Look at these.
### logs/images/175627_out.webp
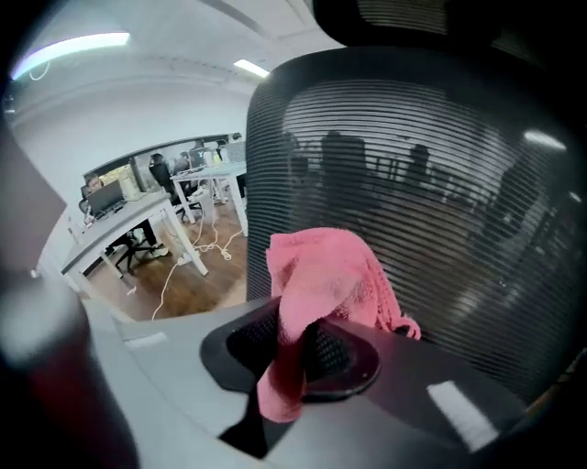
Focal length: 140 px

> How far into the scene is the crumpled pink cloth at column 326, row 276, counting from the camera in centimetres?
Roughly 8.0 cm.
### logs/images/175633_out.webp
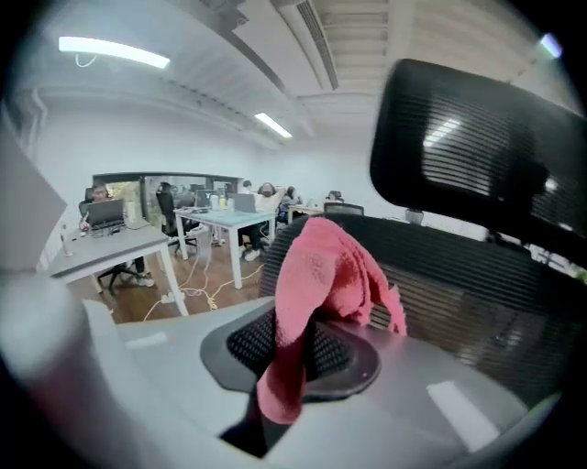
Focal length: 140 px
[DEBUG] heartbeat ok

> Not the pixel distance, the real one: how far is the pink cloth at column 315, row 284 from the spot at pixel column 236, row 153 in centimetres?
It comes to 422.5 cm.
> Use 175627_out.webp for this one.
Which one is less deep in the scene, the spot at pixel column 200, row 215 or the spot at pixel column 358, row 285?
That would be the spot at pixel column 358, row 285.
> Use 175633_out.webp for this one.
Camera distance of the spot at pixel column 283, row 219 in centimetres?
Its depth is about 312.3 cm.
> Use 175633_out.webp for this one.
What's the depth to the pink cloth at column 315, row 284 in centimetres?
Maybe 7.8 cm.
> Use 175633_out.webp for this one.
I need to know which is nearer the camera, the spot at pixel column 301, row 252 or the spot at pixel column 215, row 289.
The spot at pixel column 301, row 252.
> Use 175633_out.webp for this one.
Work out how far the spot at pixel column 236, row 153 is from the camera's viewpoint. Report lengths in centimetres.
About 334.1 cm.
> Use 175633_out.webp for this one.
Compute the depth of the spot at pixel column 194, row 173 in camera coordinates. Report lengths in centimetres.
261.3 cm.
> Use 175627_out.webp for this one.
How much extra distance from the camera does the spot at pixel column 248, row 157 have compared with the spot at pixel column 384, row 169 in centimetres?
That's about 6.8 cm.
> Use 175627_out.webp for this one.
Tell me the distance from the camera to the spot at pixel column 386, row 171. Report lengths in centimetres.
About 7.3 cm from the camera.
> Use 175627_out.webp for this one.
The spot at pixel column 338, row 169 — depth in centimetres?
9.2 cm, roughly.
